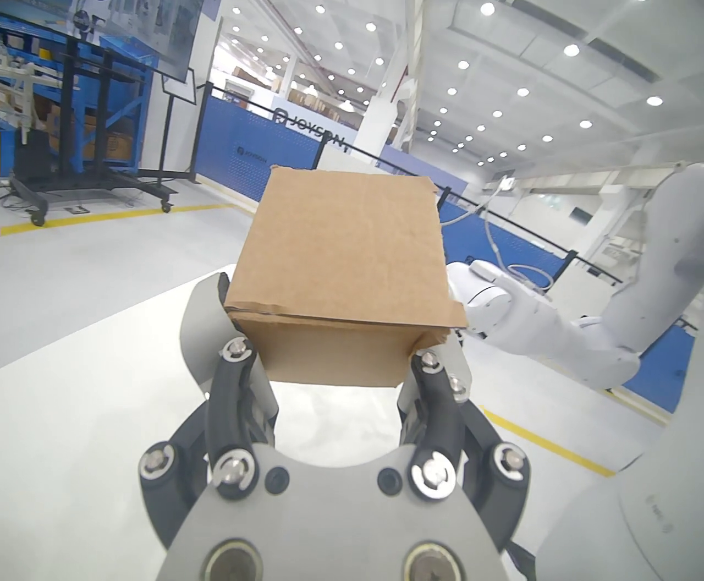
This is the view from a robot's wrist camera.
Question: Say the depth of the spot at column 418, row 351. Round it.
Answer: 10 cm

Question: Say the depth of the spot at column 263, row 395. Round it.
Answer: 9 cm

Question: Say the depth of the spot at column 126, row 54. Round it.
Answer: 157 cm

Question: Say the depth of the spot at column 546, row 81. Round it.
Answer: 385 cm

